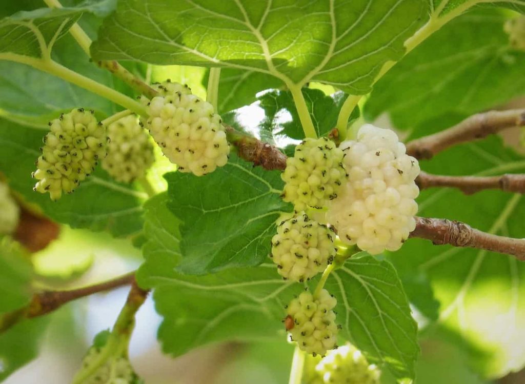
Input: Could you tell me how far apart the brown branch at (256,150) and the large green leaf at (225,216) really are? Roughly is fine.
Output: Around 0.02 metres
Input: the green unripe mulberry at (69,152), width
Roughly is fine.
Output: Around 0.01 metres
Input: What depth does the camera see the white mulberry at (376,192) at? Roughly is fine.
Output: Around 0.18 metres
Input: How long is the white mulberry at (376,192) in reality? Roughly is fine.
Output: Around 0.02 metres
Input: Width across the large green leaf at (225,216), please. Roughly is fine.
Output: Around 0.03 metres
